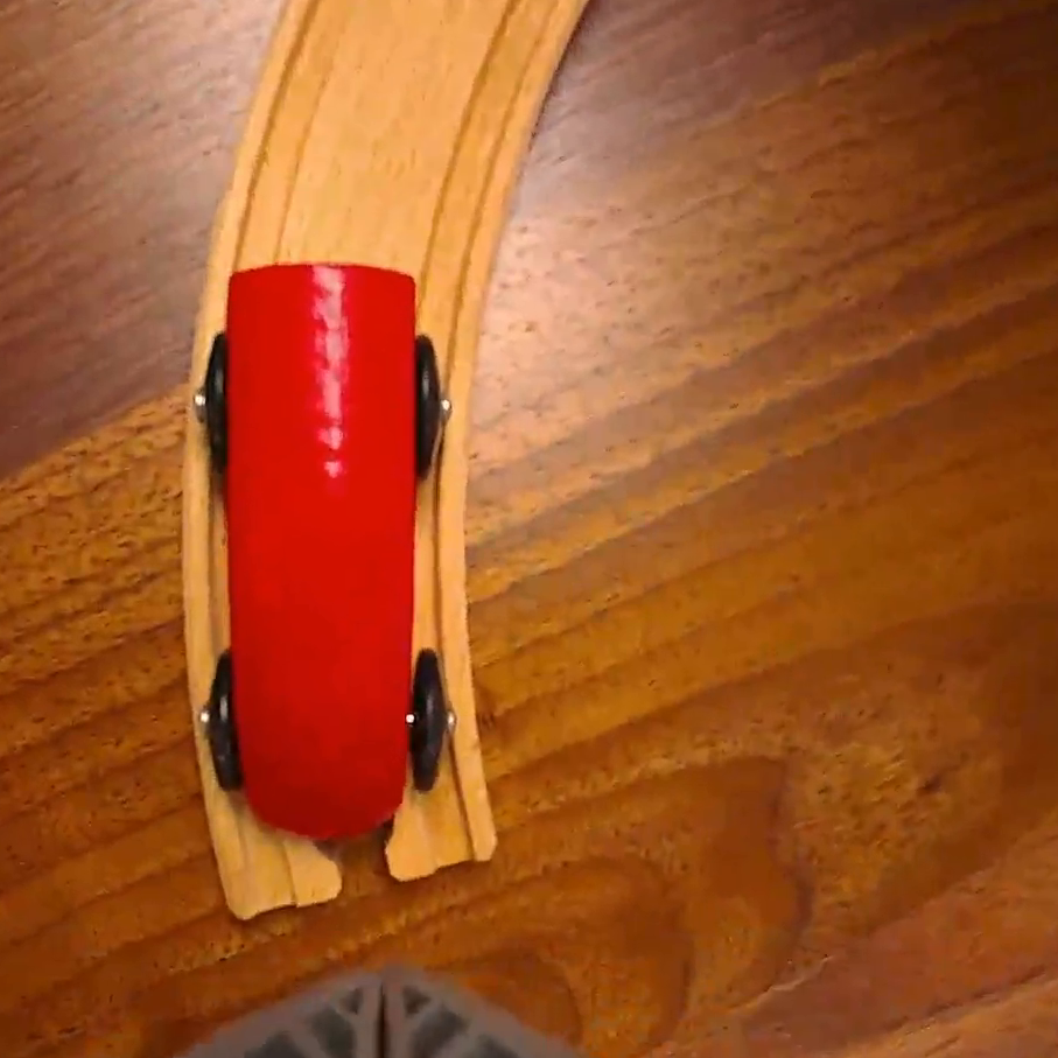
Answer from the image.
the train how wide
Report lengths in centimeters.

2.4 centimetres.

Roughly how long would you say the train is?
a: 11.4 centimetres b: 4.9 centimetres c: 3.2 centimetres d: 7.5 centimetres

d: 7.5 centimetres

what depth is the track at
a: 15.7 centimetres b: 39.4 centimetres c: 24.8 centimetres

a: 15.7 centimetres

